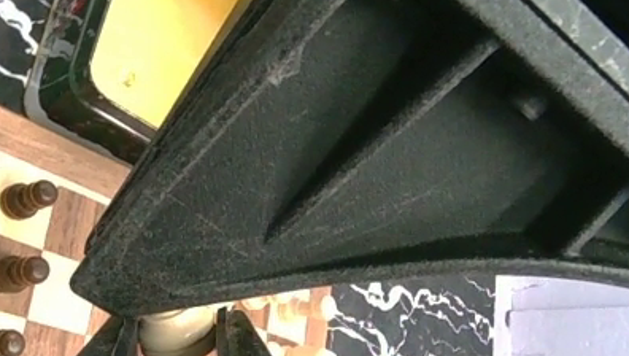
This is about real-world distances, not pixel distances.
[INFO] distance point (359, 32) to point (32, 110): 9.8 inches
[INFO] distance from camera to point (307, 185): 4.6 inches
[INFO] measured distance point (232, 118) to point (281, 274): 1.2 inches
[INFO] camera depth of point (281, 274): 4.8 inches
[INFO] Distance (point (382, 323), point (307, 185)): 16.6 inches
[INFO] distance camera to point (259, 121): 4.4 inches
